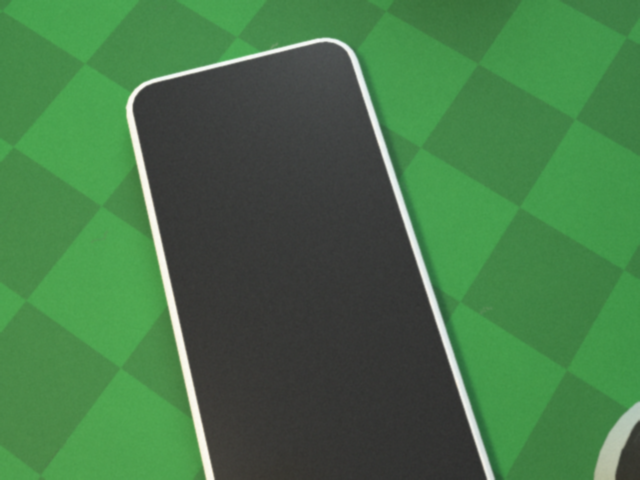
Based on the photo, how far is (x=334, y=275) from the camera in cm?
20.7

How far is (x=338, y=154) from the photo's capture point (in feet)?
0.713

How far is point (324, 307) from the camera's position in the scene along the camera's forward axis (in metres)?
0.204

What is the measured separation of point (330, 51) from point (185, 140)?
5.2cm

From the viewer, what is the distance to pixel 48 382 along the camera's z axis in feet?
0.679

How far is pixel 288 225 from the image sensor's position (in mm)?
211

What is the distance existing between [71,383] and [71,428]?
1.2 cm

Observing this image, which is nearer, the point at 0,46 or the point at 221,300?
the point at 221,300

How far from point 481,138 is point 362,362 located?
80 millimetres

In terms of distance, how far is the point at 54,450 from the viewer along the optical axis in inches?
7.94

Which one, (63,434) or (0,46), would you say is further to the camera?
(0,46)

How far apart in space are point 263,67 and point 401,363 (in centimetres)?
9.8

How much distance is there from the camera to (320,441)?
0.194m

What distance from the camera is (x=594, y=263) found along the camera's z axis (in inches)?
8.50

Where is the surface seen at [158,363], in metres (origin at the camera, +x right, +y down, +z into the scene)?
(-0.045, 0.035, 0.208)

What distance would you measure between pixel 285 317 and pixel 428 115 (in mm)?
78

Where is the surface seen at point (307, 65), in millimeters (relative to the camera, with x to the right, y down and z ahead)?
(-4, -53, 226)

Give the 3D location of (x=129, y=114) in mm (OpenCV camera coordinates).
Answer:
(-57, -38, 222)

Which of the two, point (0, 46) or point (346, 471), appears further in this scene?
point (0, 46)

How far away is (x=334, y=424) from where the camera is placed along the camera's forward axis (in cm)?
19.5

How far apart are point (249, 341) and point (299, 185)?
47mm
